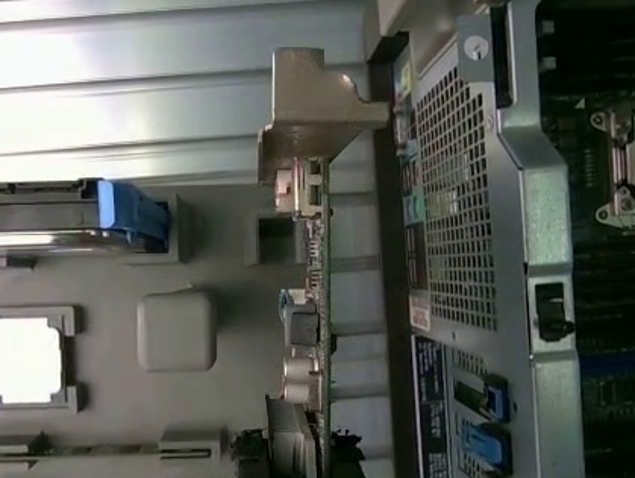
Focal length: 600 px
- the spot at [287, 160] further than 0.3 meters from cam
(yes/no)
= no
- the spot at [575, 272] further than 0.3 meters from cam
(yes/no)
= yes
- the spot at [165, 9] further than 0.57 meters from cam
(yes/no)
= no
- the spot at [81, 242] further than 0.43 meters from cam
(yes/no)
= no
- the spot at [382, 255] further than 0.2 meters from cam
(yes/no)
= yes
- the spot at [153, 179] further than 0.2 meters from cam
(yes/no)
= yes
